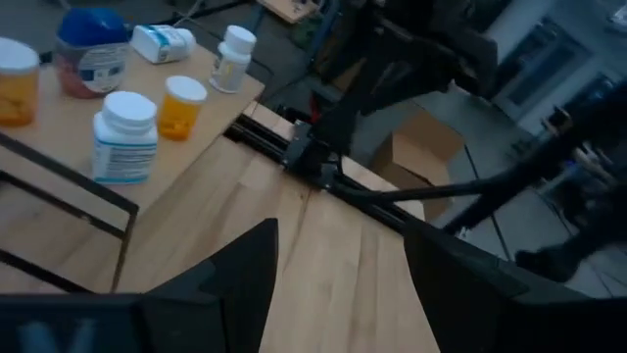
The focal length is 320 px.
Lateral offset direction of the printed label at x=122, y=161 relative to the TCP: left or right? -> In this image, the printed label at x=122, y=161 sits on the gripper's left.
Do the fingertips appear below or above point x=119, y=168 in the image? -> The fingertips appear below point x=119, y=168 in the image.
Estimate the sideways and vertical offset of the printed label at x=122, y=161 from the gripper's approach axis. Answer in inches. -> To center the printed label at x=122, y=161 on the tool axis, the gripper moves 7.3 in left and 1.0 in down.
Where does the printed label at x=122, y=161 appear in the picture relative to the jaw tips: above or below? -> In the picture, the printed label at x=122, y=161 is above the jaw tips.
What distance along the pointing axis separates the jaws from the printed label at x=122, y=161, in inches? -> The gripper's remaining advance to be level with the printed label at x=122, y=161 is 6.9 in.
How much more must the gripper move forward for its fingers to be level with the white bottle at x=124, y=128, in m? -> The approach depth from the fingertips to the white bottle at x=124, y=128 is about 0.165 m.
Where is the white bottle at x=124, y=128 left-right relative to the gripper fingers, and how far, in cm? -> I need to move sideways to line up with the white bottle at x=124, y=128, and the move is 17.0 cm left.
